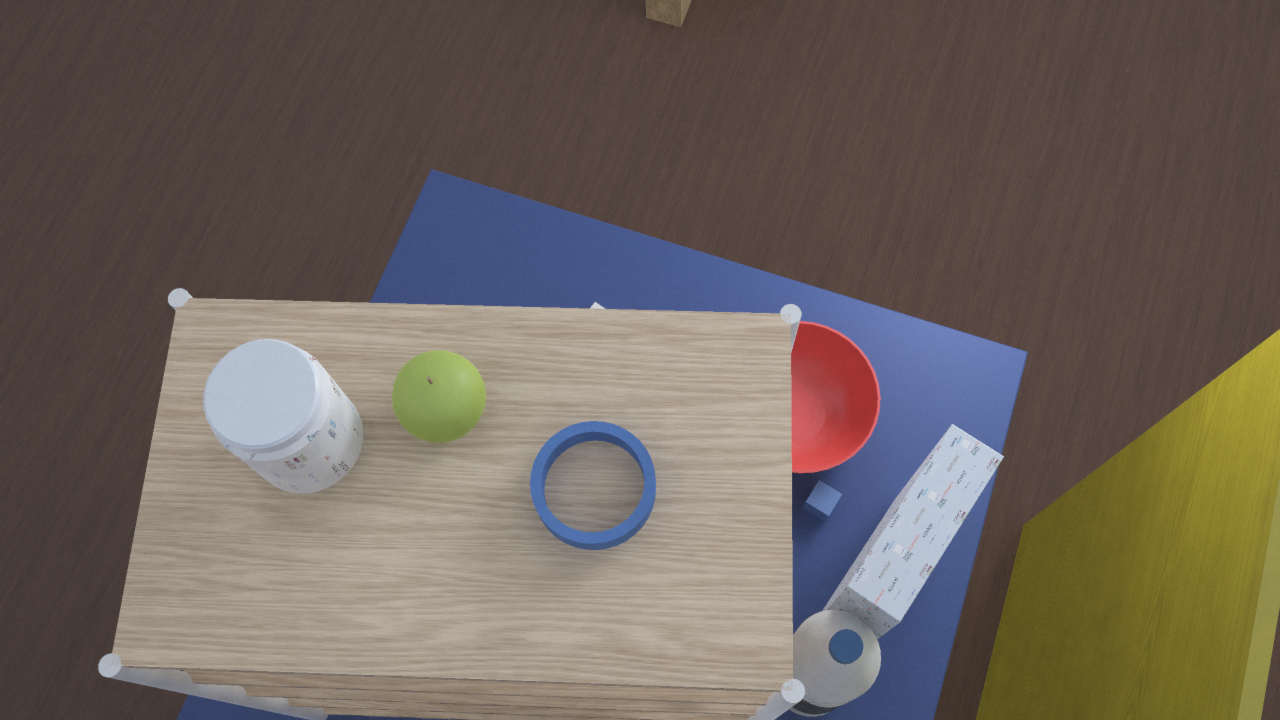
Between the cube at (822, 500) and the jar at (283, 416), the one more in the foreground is the jar.
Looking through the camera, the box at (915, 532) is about one hundred twelve centimetres away.
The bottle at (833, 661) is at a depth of one hundred eleven centimetres.
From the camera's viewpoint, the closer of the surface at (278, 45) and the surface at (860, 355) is the surface at (860, 355).
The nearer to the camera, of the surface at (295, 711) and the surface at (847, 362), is the surface at (295, 711).
